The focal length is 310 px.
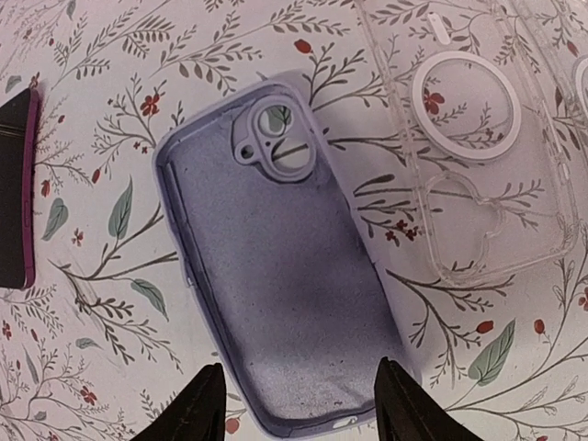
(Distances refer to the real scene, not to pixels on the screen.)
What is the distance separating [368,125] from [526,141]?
0.08m

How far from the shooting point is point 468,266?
0.12 meters

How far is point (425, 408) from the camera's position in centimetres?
6.3

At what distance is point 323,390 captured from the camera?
12.5 centimetres

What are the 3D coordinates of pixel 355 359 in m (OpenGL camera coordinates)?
(0.025, -0.060, -0.123)

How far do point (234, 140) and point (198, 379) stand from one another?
10.0 cm

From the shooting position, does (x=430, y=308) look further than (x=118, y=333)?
No

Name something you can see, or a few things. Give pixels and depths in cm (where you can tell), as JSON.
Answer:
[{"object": "white ring", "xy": [478, 156]}, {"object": "phone case", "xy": [276, 276], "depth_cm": 13.1}]

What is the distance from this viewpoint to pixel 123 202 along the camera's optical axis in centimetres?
14.7

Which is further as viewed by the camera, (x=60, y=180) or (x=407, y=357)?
(x=60, y=180)

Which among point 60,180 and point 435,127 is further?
point 60,180

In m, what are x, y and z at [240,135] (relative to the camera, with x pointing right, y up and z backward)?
(-0.025, 0.038, -0.137)

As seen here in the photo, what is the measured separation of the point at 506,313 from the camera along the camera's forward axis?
11.3 cm

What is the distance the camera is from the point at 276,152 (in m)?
0.13

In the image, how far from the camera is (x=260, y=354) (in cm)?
13.0

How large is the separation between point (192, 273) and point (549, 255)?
0.17m

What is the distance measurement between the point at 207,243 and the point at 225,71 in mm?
84

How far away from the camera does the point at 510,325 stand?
0.368 ft
